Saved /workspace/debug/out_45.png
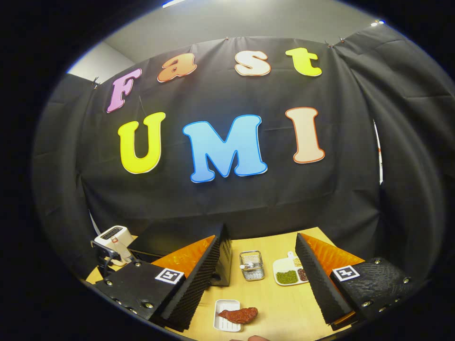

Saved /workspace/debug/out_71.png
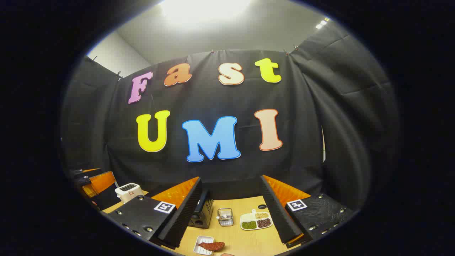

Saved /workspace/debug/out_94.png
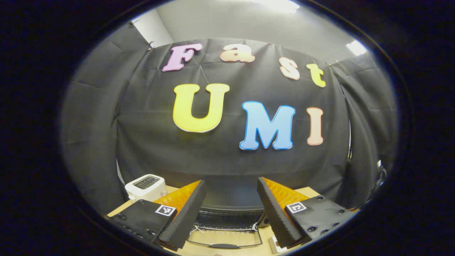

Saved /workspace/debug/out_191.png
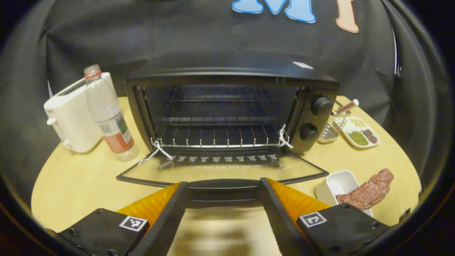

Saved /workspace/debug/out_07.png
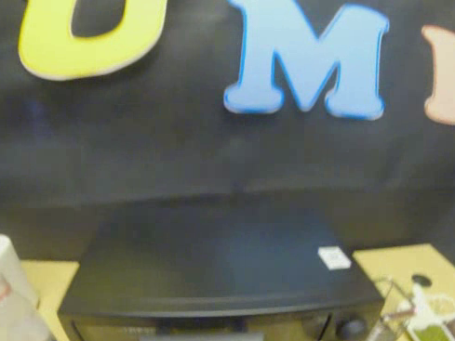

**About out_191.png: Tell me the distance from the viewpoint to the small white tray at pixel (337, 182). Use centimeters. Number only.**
22.8

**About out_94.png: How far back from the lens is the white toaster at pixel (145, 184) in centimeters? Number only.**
37.6

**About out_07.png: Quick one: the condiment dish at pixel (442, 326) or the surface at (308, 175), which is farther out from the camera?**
surface at (308, 175)

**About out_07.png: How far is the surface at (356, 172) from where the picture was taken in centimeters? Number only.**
64.9

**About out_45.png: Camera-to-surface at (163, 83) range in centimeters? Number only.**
63.3

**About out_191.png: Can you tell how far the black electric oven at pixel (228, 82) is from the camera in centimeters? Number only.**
19.1

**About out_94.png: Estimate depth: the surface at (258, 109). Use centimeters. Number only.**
63.7

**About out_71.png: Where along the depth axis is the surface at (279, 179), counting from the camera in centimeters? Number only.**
66.3

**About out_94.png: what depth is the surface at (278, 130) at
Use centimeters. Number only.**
63.9

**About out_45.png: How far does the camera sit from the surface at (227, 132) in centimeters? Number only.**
63.3

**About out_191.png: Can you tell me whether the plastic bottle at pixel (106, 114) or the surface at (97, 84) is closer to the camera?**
surface at (97, 84)

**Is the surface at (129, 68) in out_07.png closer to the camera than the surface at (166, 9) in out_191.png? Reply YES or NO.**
NO

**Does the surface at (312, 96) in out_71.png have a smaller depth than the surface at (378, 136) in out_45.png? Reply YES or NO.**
NO

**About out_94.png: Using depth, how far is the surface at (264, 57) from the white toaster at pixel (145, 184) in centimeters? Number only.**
113.9

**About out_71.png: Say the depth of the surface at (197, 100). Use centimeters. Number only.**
71.5

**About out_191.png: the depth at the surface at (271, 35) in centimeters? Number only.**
44.7

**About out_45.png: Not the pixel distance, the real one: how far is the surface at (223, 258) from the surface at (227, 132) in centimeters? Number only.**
55.0

